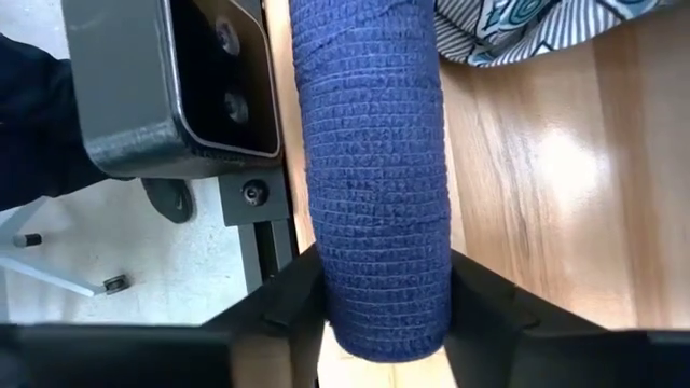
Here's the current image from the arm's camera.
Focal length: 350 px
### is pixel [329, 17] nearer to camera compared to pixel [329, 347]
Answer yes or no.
Yes

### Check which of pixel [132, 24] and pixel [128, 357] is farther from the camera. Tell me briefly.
I'd go with pixel [132, 24].

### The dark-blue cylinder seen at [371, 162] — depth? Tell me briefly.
Around 7.1 cm.

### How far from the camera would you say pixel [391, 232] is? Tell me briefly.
Close to 7.2 cm.

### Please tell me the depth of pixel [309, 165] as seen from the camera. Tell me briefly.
Looks like 8.0 cm.

